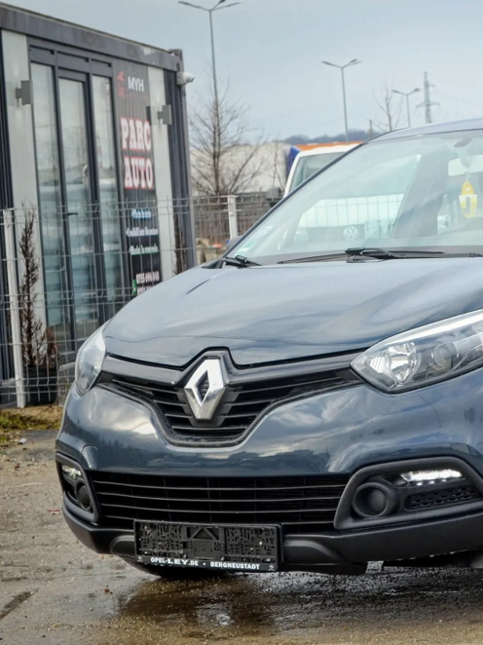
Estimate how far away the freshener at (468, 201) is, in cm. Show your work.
Edges: (468, 181), (468, 218)
True span ~ 13.1 cm
Apparent span = 218 - 181 = 37 px
Focal length ~ 2200 px
Depth = focal length * true span / apparent span = 2200 * 13.1 / 37 = 778.9 cm
